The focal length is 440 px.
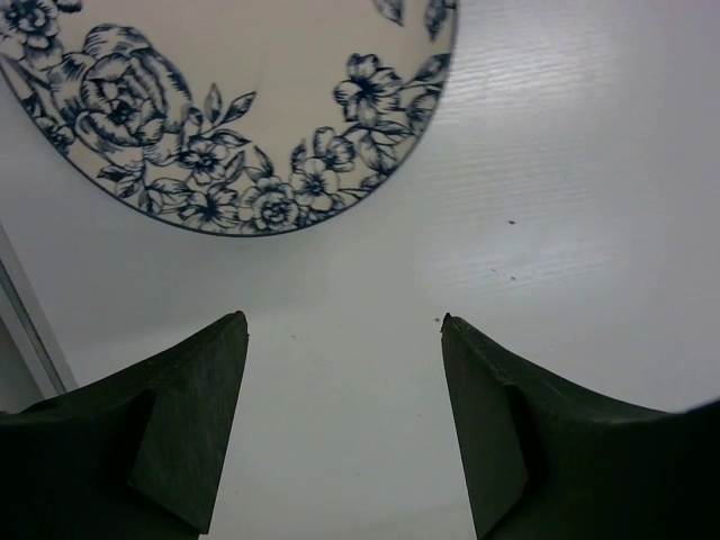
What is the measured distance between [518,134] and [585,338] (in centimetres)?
16.5

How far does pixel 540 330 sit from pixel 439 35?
0.21 m

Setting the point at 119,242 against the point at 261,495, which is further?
the point at 261,495

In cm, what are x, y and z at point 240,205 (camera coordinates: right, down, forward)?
(-6.9, -3.6, 24.5)

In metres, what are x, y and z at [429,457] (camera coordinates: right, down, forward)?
(0.052, 0.151, 0.354)

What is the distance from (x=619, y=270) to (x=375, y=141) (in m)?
0.20

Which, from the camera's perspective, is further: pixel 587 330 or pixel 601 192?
pixel 587 330

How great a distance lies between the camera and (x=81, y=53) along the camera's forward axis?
21.3 centimetres

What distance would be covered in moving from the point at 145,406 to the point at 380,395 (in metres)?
0.26

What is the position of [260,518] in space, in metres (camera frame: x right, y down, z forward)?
(-0.084, 0.201, 0.355)

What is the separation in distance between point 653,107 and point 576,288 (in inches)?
4.90

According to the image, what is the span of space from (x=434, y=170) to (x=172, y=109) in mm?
149

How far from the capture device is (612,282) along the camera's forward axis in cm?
31.5

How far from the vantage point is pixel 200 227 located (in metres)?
0.24

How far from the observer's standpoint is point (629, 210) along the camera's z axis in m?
0.29

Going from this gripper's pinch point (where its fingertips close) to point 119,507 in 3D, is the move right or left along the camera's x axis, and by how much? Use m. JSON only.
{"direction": "left", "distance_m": 0.034}

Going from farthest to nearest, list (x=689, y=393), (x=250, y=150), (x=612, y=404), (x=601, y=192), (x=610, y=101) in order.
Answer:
(x=689, y=393)
(x=601, y=192)
(x=610, y=101)
(x=250, y=150)
(x=612, y=404)

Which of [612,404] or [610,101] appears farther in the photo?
[610,101]

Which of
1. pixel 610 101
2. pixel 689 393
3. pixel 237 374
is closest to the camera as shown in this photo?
pixel 237 374

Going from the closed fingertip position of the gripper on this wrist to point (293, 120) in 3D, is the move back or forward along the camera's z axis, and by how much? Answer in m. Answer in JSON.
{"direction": "forward", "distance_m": 0.090}

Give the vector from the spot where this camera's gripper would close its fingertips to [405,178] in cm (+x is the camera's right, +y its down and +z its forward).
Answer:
(3.2, -7.4, 11.6)

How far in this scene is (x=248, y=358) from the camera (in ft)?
0.98

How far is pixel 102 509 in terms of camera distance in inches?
2.70

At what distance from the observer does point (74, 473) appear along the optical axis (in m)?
0.06

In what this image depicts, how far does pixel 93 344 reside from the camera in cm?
28.0

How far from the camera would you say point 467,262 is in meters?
0.29

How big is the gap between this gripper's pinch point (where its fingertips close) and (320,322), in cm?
14.9
